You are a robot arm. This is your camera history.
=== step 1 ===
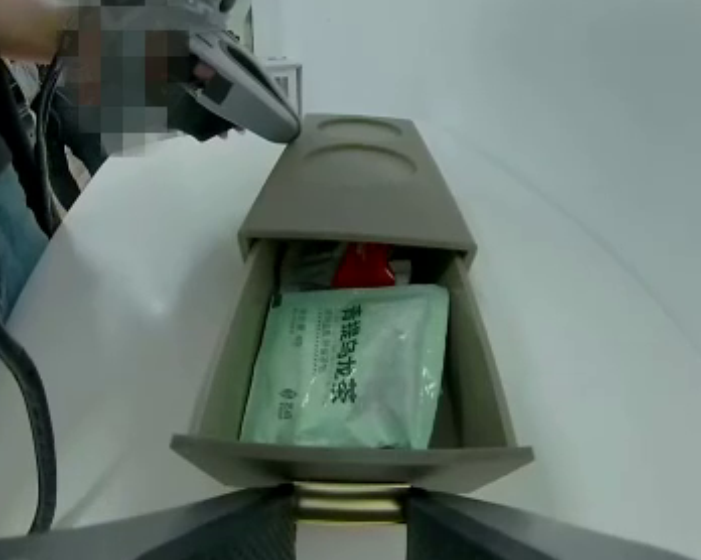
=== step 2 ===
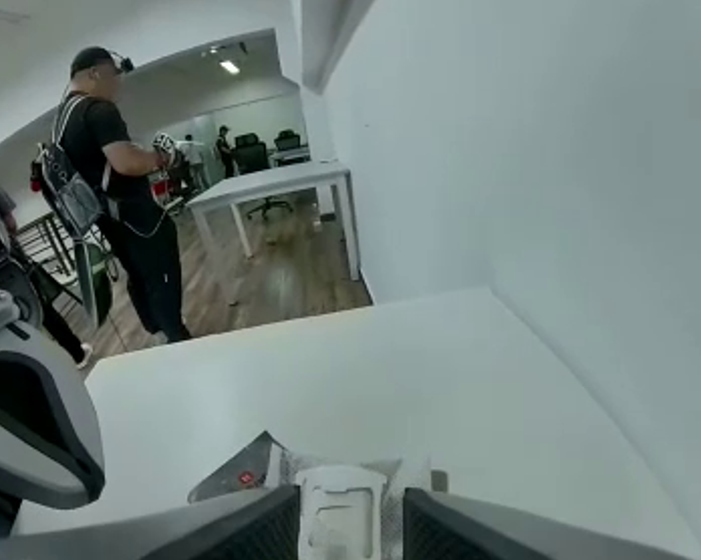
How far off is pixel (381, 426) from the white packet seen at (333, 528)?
The white packet seen at (333, 528) and pixel (381, 426) are 15.0 cm apart.
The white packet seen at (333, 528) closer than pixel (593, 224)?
yes
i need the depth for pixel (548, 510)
From the look of it, pixel (548, 510) is 15.5 cm from the camera.
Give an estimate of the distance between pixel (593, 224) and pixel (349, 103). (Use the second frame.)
Taking depth into account, pixel (593, 224) and pixel (349, 103) are 156.5 cm apart.
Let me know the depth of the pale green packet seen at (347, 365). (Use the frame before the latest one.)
The scene depth at the pale green packet seen at (347, 365) is 13.4 cm.
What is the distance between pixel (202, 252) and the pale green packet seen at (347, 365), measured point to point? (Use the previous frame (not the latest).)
The actual distance between pixel (202, 252) and the pale green packet seen at (347, 365) is close to 17.6 cm.
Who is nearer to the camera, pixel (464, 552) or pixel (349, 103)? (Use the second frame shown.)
Between pixel (464, 552) and pixel (349, 103), the one closer to the camera is pixel (464, 552).
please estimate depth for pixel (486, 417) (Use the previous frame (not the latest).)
The image puts pixel (486, 417) at a depth of 10.9 cm.
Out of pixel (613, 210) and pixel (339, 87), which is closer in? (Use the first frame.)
Of pixel (613, 210) and pixel (339, 87), the shallower in depth is pixel (613, 210).
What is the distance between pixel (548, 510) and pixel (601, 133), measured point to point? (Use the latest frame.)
The estimated distance from pixel (601, 133) to pixel (548, 510) is 31.1 cm.
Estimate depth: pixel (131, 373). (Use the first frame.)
Relative to the camera, pixel (131, 373) sits at a depth of 15.7 cm.
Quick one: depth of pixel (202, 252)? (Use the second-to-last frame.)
Looking through the camera, pixel (202, 252) is about 24.4 cm away.
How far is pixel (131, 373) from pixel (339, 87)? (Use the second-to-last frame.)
A string stretched from pixel (131, 373) to pixel (339, 87) would measure 130.3 cm.
